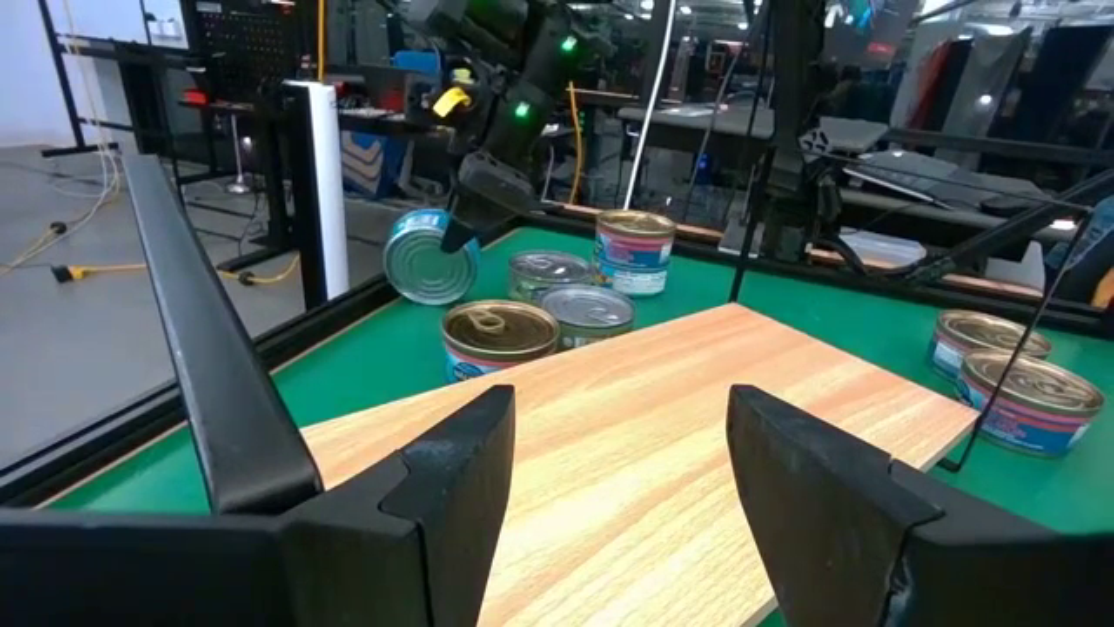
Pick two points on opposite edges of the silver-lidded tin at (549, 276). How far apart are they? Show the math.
Actual size ≈ 7.8 cm
Endpoints: (510, 276), (590, 276)
Apparent size = 590 − 510 = 80 px
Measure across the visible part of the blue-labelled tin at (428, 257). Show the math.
Actual size ≈ 8.7 cm
Endpoints: (393, 224), (465, 292)
Apparent size = √((465 − 393)² + (292 − 224)²) = 99 px
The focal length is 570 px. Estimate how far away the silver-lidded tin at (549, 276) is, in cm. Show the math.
Distance = focal length × actual size ÷ apparent size = 570 × 7.8 ÷ 80 = 55.6 cm
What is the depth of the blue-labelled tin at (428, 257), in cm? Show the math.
Distance = focal length × actual size ÷ apparent size = 570 × 8.7 ÷ 99 = 50.1 cm
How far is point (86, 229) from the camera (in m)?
2.68
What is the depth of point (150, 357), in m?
1.84
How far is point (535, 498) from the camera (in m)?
0.26
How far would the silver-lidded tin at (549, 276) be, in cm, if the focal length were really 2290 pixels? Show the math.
Distance = focal length × actual size ÷ apparent size = 2290 × 7.8 ÷ 80 = 223.3 cm
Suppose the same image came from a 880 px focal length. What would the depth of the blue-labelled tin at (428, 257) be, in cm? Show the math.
Distance = focal length × actual size ÷ apparent size = 880 × 8.7 ÷ 99 = 77.3 cm
